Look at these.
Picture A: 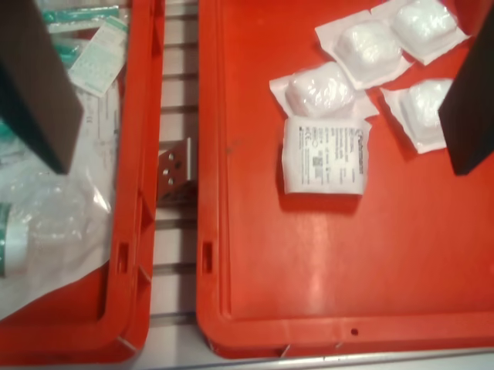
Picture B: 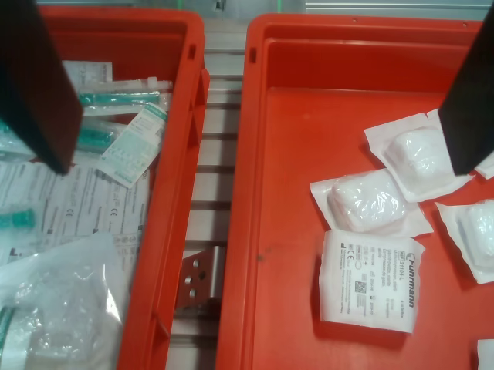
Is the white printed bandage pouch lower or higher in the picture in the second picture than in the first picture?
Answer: lower
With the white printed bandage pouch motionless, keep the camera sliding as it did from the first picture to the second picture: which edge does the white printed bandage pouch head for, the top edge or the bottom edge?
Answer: the bottom edge
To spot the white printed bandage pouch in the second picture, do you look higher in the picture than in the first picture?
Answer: no
